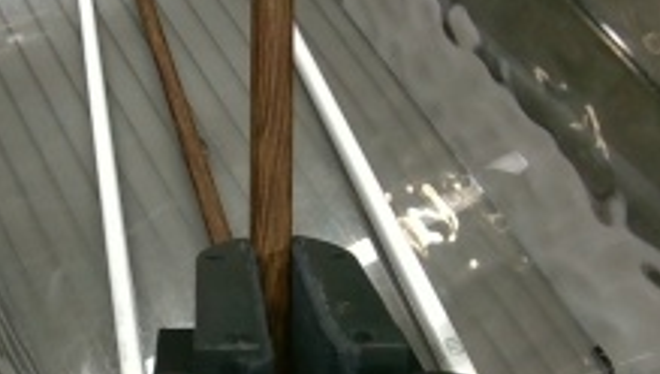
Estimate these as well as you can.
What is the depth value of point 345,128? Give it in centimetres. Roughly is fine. 22 centimetres.
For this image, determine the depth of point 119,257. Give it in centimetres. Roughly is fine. 19 centimetres.
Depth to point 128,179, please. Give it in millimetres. 204 millimetres.
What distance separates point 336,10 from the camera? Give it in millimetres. 246 millimetres.
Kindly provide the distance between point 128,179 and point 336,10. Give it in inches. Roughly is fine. 4 inches.
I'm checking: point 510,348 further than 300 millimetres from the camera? No.
